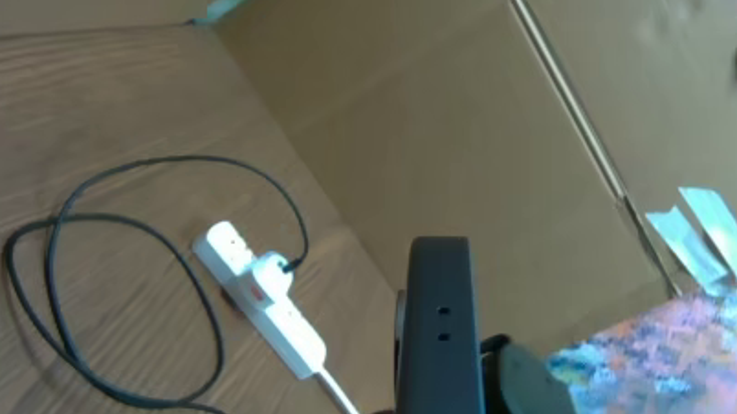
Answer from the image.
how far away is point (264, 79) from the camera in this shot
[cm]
It's 101.5 centimeters away.

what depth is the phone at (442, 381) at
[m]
Close to 0.083 meters.

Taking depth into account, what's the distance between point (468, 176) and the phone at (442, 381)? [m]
They're about 0.931 meters apart.

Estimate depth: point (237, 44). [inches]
Around 39.5 inches.

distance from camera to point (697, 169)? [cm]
I'd say 92.9 centimeters.

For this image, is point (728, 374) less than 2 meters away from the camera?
Yep

